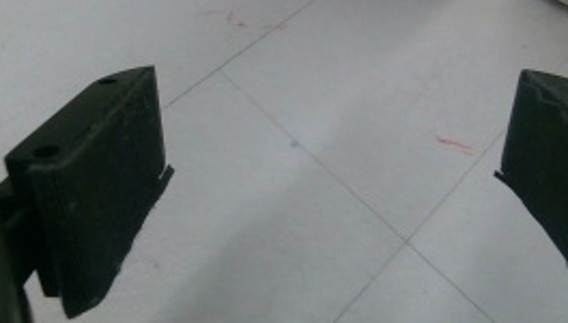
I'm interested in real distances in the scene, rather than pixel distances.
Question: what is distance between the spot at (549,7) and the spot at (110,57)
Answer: 18.3 cm.

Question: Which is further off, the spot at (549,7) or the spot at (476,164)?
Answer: The spot at (549,7).

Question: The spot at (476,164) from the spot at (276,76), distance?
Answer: 7.9 cm.

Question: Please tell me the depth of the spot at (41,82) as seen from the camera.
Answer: 16.8 cm.

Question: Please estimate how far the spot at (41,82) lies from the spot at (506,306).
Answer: 17.2 cm.

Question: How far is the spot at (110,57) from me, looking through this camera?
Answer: 17.4 cm.

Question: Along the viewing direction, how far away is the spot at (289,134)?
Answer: 16.3 cm.

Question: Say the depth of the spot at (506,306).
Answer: 14.0 cm.

